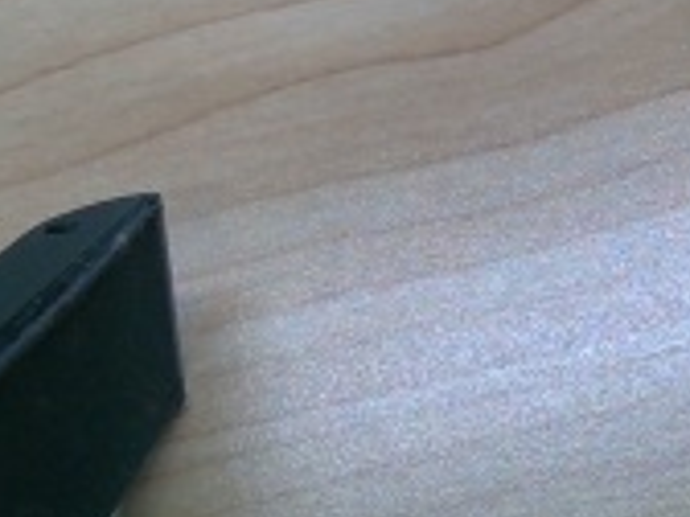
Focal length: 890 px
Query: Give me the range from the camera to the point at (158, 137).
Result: 4.6 in.
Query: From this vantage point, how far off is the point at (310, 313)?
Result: 4.1 in.
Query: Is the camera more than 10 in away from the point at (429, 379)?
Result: No.
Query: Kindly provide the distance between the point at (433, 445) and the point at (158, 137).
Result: 2.0 in.
